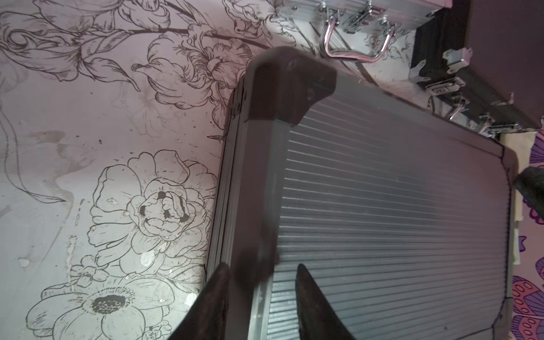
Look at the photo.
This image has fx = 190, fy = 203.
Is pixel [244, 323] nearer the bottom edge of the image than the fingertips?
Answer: yes
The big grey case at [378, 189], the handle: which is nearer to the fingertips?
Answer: the big grey case
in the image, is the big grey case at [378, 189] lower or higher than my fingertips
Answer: higher
